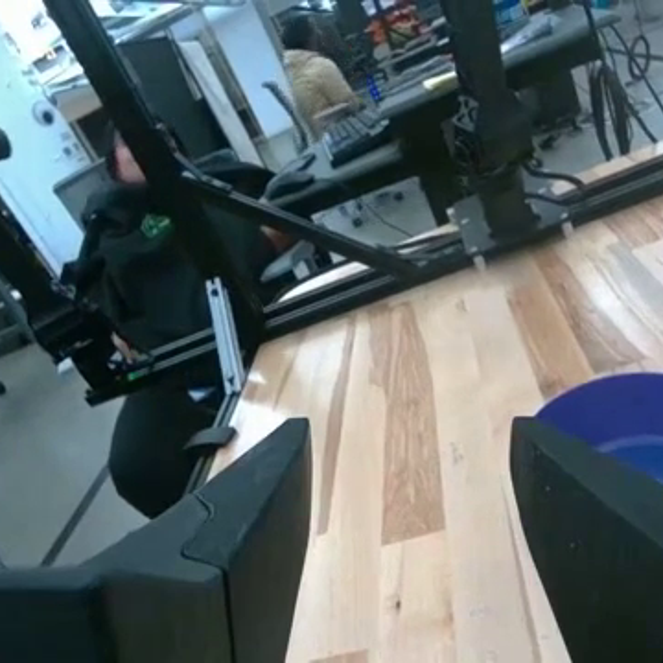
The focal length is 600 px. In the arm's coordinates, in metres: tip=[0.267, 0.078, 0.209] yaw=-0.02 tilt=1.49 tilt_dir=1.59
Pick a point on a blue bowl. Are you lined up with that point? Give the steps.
Blue bowl: pixel (656, 420)
Where the gripper would land, going straight down: below the picture
Error right in the picture ≈ 0.111 m
Error up in the picture ≈ 0.219 m
Picture right, in the arm's axes = (cos(yaw), sin(yaw)) = (cos(-0.02), sin(-0.02)) = (1.000, -0.020)
Picture up, in the arm's axes = (-sin(yaw), cos(yaw)) = (0.020, 1.000)
Move = error right * picture right + error up * picture up = 0.111 * (1.000, -0.020) + 0.219 * (0.020, 1.000) = (0.115, 0.217) m
New position = tip + move = (0.267, 0.078) + (0.115, 0.217) = (0.382, 0.295) m
Length of the move = sqrt(0.115^2 + 0.217^2) = 0.246 m
Lined up (within 0.02 m)? 0.246 >= 0.02, so no
